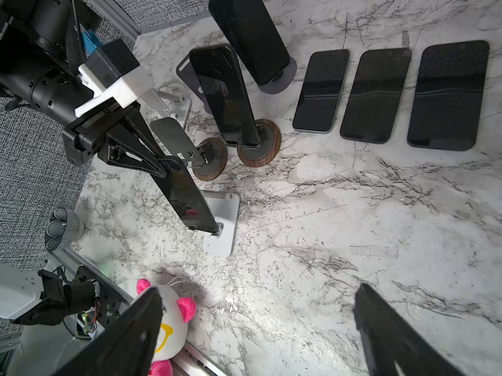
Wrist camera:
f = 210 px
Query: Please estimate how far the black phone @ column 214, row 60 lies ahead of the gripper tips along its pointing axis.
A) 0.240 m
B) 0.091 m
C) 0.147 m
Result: A
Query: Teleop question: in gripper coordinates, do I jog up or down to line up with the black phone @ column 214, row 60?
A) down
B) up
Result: B
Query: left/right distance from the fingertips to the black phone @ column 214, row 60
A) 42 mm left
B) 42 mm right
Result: A
